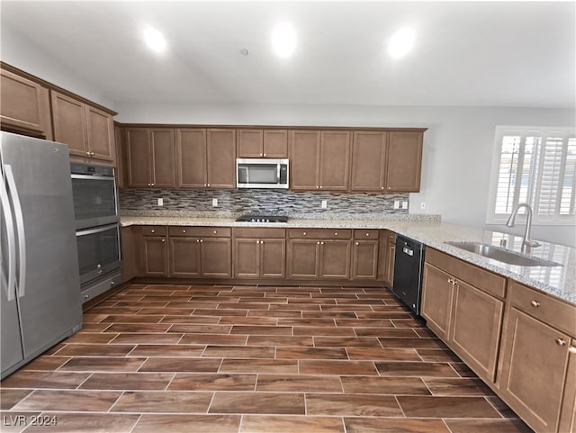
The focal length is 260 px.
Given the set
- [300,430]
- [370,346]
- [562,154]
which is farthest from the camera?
[562,154]

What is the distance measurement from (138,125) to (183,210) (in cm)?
132

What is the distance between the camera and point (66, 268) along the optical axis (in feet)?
7.24

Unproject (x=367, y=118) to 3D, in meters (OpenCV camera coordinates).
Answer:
(1.19, -1.46, 3.84)

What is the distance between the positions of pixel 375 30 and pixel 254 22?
3.42 ft

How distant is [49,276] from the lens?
206cm

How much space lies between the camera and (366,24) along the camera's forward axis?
2154 mm

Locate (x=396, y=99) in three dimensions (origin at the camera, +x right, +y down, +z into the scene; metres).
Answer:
(1.52, -1.64, 3.60)

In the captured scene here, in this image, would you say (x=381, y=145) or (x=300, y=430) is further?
(x=381, y=145)

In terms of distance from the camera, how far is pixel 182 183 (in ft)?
12.1

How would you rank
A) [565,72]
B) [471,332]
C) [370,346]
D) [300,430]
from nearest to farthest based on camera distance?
[300,430], [471,332], [370,346], [565,72]

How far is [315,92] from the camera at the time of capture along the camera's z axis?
11.2ft

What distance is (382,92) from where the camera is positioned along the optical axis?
3.41m

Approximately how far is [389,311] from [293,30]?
9.73 ft

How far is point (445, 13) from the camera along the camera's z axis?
202 centimetres

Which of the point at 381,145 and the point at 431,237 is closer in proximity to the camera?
the point at 431,237

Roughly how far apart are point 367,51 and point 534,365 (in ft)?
8.95

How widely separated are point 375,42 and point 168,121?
3.00 metres

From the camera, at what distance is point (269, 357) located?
206 cm

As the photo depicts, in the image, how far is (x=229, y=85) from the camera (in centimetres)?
326

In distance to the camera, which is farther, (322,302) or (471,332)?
(322,302)

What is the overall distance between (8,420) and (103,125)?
2.70m

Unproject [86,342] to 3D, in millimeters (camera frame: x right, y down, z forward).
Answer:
(-1745, 1093, 2232)
